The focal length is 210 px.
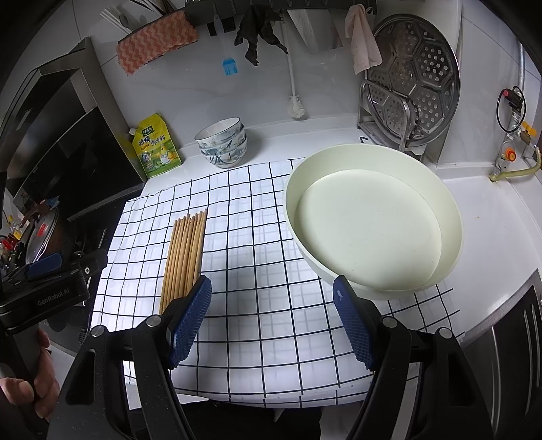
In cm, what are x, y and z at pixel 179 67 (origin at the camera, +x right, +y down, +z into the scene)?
(-23.3, -40.9, 36.3)

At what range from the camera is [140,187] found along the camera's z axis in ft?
1.749

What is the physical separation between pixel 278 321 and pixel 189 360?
14.8 centimetres

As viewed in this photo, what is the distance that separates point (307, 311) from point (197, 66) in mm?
578

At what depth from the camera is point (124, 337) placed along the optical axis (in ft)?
0.209

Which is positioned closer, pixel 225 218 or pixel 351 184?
pixel 351 184

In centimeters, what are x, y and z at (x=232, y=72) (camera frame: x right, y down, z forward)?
(-8.8, -34.8, 35.3)

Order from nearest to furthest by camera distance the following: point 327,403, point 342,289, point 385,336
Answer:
point 385,336 < point 342,289 < point 327,403

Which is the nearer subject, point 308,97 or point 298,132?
point 308,97

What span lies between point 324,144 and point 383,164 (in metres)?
0.196

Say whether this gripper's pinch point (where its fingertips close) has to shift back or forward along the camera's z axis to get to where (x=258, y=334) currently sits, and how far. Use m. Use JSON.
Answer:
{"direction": "forward", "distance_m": 0.134}

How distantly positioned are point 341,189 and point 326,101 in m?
0.311

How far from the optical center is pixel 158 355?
2.21 inches

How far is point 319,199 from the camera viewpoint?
0.356m

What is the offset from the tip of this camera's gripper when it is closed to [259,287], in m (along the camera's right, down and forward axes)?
(-0.020, 0.048, 0.177)

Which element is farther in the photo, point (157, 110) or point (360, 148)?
point (157, 110)

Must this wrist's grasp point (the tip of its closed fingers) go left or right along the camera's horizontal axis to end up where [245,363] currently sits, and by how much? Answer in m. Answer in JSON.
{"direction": "left", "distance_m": 0.037}

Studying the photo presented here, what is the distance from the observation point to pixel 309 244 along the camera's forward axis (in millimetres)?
308

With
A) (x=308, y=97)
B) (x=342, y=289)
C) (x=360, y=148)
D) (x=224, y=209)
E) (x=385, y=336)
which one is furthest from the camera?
(x=308, y=97)

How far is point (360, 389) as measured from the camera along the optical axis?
0.190 metres

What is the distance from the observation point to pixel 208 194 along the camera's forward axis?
0.441m

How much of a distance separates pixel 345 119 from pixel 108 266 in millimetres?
735

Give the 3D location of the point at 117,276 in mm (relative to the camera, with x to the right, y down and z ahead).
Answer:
(-332, 99, 350)

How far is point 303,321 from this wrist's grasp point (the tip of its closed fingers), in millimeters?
168

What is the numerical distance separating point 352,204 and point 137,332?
0.348m

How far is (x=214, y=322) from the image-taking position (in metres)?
0.281

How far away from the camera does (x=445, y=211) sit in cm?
26.3
